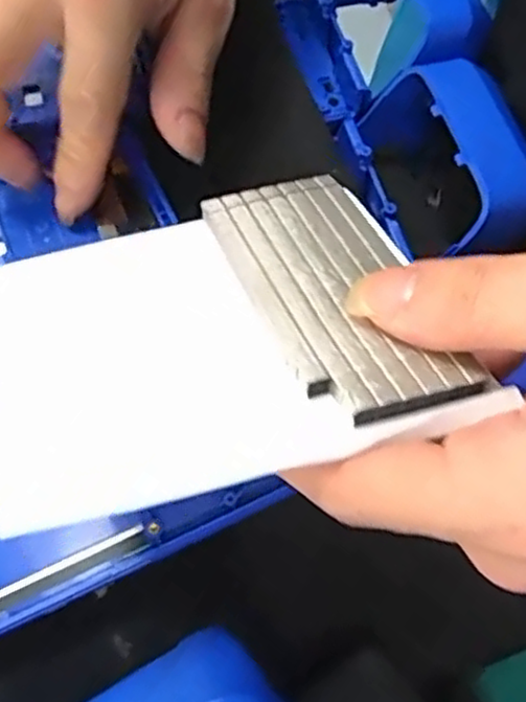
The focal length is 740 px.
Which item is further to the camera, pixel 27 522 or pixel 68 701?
pixel 68 701

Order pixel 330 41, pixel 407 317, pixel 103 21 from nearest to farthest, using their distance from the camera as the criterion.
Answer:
pixel 407 317, pixel 103 21, pixel 330 41

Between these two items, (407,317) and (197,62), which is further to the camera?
(197,62)

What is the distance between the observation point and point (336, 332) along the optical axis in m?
0.19

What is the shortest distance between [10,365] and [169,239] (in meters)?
0.06

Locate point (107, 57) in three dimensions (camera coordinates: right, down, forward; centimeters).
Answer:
(-5.1, -9.7, 24.7)

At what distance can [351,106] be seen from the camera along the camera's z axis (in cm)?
33.9

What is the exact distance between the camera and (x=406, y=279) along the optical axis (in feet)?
0.60

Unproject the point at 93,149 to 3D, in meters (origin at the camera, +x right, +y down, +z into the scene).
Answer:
(-0.059, -0.071, 0.262)

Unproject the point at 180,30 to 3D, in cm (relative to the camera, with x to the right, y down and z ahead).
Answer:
(-2.9, -11.4, 26.6)

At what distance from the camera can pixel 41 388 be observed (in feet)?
0.58

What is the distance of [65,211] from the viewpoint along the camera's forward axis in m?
0.28

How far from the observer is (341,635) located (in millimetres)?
217

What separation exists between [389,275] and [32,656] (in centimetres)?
15.8

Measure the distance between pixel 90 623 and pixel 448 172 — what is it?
0.965 ft

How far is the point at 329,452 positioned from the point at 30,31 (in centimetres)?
17.9

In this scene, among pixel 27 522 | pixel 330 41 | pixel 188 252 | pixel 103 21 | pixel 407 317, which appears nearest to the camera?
pixel 27 522

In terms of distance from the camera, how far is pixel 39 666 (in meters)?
0.23

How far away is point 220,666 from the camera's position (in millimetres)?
182

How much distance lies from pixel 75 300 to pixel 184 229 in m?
0.04

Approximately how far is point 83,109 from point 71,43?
0.02 meters

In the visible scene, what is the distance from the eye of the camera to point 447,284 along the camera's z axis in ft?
0.57

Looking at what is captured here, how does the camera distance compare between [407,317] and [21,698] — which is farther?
[21,698]
